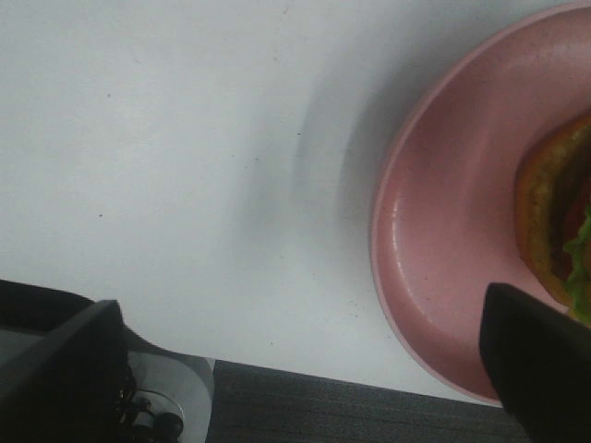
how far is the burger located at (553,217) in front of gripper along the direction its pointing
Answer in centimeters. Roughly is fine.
~11 cm

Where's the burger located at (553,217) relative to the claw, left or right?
right

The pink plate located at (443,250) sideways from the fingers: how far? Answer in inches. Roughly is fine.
right 3 in

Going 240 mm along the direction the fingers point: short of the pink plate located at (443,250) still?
no

